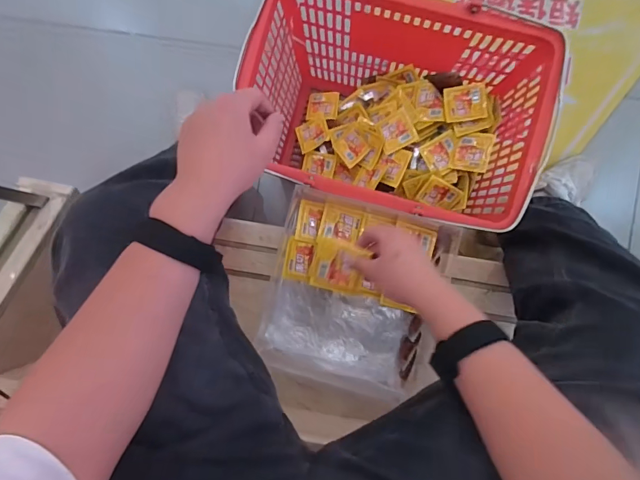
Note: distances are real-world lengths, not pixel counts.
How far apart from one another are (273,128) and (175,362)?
0.25 meters

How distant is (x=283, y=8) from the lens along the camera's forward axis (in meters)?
0.67

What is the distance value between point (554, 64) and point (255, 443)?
0.66 m

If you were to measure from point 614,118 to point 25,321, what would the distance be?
118.4cm

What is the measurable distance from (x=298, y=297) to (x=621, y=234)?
2.314 ft

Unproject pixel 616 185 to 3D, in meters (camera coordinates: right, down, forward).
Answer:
(0.641, -0.118, 0.868)

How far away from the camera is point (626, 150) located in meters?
0.86

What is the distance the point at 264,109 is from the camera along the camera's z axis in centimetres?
39.4

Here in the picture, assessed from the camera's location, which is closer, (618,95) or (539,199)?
(539,199)

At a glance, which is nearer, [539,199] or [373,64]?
[539,199]

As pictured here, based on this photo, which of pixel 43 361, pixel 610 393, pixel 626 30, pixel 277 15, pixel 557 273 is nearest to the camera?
pixel 43 361

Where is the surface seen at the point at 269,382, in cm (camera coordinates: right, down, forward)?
(-5.8, 16.4, 43.6)

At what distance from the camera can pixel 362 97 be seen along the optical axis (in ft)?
2.66

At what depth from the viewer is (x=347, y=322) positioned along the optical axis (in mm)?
620

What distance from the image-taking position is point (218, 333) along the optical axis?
42.3cm

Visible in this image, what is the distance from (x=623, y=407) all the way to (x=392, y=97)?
0.61 meters

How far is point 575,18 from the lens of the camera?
33.90 inches

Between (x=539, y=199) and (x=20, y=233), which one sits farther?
(x=539, y=199)

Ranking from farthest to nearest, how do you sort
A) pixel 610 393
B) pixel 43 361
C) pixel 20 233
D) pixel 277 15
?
pixel 277 15
pixel 20 233
pixel 610 393
pixel 43 361

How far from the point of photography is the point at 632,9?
0.87 meters

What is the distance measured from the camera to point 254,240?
69.5 centimetres

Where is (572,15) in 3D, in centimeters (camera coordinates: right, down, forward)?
(53.7, -47.8, 86.3)

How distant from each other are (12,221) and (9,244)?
0.04m
